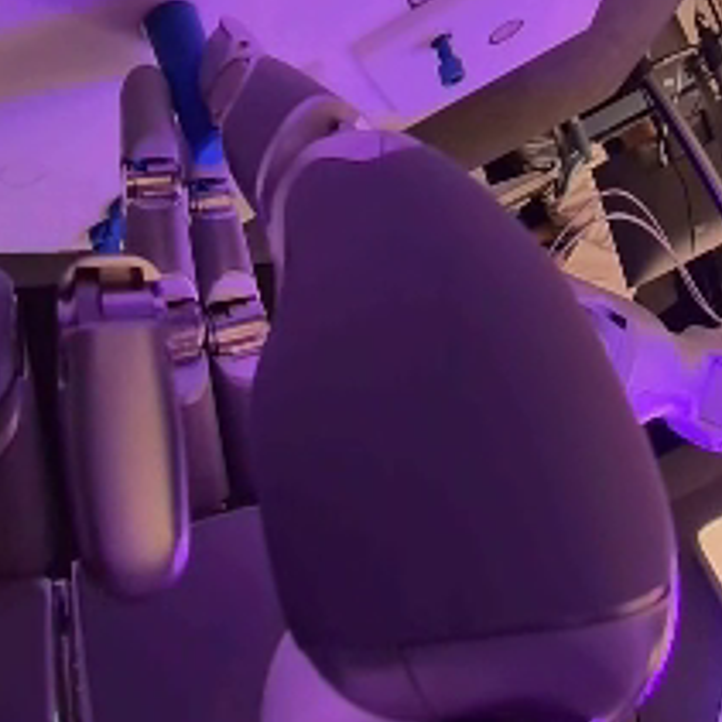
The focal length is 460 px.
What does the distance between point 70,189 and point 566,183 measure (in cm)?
146.6

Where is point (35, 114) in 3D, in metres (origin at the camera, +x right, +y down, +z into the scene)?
(-0.121, -0.069, 0.133)

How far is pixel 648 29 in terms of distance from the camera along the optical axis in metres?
0.373

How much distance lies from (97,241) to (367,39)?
194 millimetres

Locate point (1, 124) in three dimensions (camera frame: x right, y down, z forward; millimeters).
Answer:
(-133, -64, 127)

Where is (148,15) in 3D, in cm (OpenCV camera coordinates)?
(-6.6, -8.5, 11.6)

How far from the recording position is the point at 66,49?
0.369 feet

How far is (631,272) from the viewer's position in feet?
4.519

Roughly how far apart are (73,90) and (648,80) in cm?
75.0

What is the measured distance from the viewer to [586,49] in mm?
354

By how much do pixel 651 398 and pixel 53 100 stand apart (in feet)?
1.649

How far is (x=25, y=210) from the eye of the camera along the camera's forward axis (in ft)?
0.635

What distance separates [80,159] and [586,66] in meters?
0.469

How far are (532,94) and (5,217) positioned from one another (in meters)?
0.454

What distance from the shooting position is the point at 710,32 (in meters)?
0.564

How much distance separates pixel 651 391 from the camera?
41.3cm

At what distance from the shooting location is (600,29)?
12.43 inches

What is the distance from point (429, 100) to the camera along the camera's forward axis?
0.301 m
